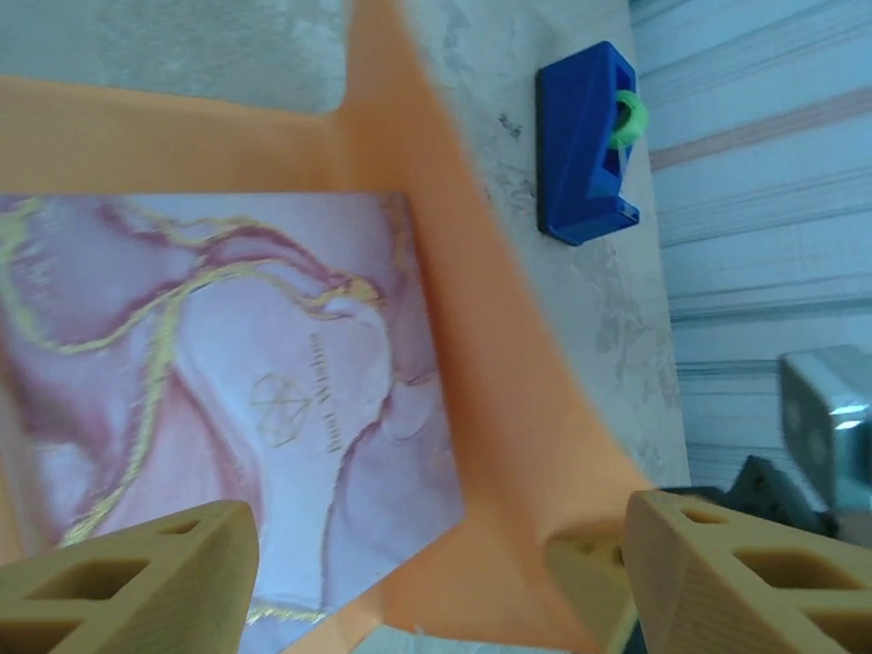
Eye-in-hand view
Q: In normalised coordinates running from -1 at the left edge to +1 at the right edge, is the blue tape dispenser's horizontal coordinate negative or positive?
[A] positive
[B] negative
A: [A] positive
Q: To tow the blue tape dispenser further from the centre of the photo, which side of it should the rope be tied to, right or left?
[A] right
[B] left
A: [A] right
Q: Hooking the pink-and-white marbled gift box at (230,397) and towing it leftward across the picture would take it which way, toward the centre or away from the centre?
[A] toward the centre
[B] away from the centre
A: [B] away from the centre
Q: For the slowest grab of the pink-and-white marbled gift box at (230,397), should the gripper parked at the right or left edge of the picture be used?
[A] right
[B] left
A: [A] right
